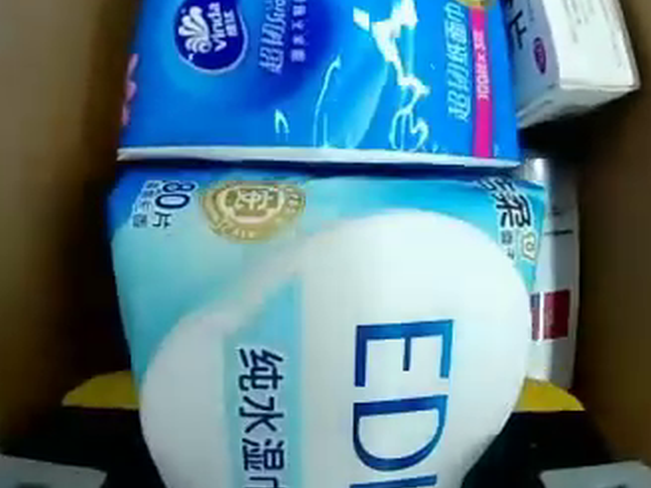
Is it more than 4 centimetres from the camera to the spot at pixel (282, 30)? yep
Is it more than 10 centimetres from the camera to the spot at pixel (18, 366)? nope
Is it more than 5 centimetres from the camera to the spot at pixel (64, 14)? yep
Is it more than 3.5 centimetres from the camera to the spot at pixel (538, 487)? yep
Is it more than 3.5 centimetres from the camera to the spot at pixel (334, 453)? yep
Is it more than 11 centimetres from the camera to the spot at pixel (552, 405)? nope
